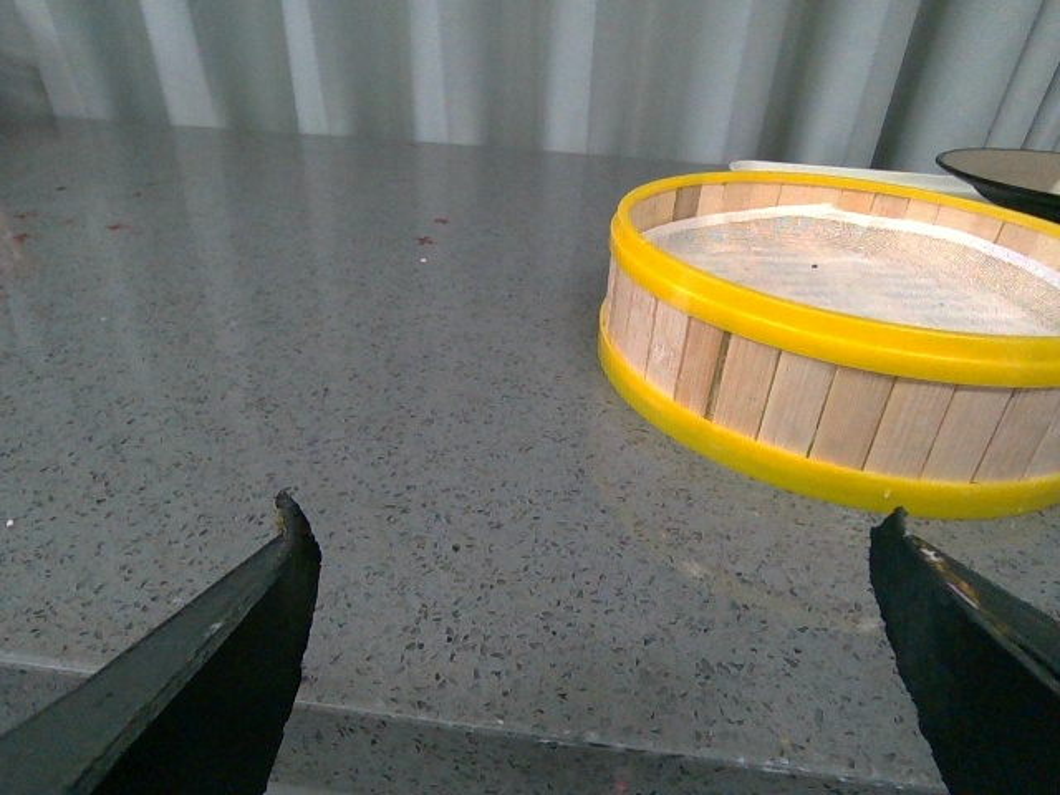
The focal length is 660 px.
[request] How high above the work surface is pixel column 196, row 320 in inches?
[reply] 0.0
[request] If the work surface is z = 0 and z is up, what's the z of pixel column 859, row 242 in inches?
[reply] 1.4
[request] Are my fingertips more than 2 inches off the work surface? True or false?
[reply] true
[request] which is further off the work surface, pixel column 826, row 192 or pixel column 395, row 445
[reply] pixel column 826, row 192
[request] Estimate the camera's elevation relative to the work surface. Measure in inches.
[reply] 5.7
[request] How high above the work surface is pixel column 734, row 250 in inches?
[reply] 1.2
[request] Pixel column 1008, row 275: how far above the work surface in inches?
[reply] 1.5
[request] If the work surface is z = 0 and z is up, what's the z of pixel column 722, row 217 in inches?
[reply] 1.8
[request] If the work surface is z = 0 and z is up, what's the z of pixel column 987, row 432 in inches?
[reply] 1.4
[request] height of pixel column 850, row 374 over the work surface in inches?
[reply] 1.9
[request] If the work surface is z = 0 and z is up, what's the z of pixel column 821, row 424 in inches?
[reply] 1.1
